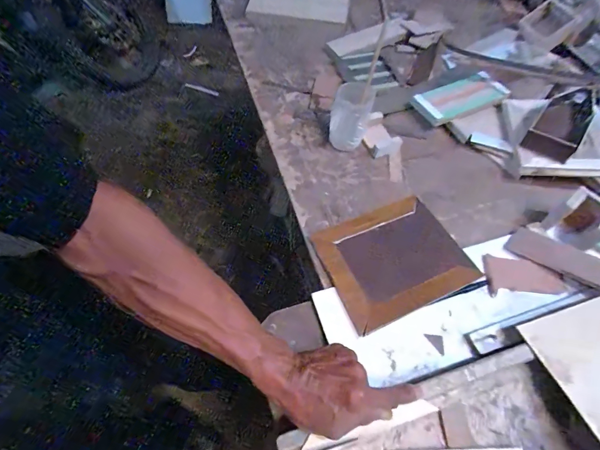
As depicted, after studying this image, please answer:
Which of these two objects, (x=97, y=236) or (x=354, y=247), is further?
(x=354, y=247)

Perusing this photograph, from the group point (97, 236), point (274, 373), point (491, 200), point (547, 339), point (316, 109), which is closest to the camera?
point (97, 236)

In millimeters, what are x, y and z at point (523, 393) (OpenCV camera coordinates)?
(260, 196, 380)

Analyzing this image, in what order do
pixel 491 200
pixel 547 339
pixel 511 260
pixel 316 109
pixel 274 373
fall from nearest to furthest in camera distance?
1. pixel 274 373
2. pixel 547 339
3. pixel 511 260
4. pixel 491 200
5. pixel 316 109

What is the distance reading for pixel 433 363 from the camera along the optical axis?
408 mm

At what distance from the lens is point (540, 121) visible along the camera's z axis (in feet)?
1.885

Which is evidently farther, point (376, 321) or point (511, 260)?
point (511, 260)

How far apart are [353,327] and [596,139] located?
19.61 inches

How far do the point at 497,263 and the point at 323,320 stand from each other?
0.266m

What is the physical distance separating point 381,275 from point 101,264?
33.4 cm

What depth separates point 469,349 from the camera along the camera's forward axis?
0.414 meters

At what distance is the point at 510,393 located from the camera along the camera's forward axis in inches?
14.98

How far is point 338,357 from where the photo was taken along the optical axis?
1.128 ft

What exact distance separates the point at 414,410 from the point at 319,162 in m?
0.381

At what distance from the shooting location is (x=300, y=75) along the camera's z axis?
666 mm

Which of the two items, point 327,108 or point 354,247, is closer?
point 354,247

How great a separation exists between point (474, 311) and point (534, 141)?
1.019ft

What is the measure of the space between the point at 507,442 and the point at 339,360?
21.0 centimetres

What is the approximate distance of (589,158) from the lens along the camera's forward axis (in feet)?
1.685

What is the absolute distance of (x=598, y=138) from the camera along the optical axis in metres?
0.533

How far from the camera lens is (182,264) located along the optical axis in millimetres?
284

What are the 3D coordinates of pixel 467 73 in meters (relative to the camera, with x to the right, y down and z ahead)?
(0.324, -0.292, 0.637)

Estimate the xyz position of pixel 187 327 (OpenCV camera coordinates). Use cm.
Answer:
(-9.7, 8.9, 28.8)
